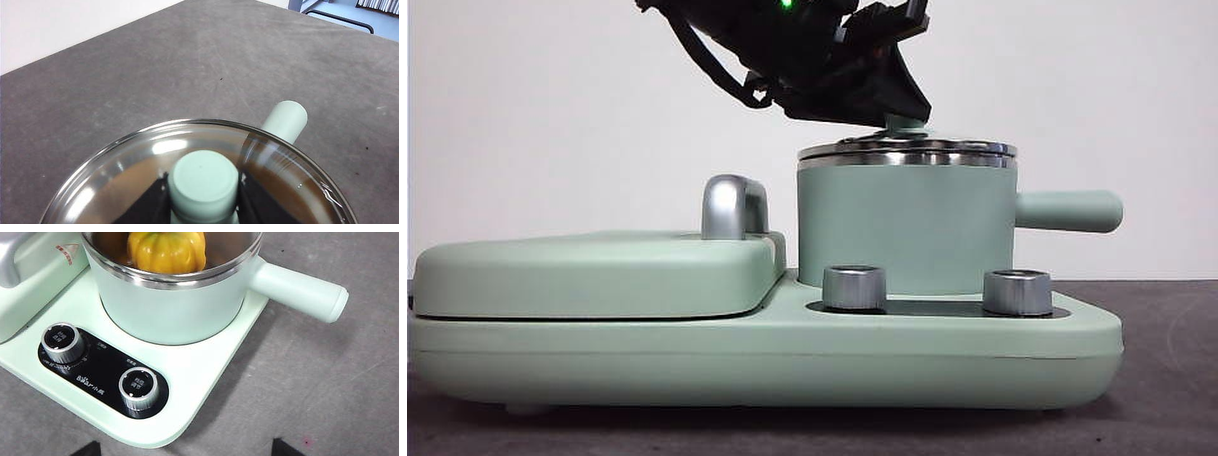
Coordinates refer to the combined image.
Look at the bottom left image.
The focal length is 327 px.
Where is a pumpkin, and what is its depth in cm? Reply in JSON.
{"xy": [165, 240], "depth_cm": 31.4}
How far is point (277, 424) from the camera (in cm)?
34.3
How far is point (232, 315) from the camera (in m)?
0.322
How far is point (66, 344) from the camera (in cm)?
29.2
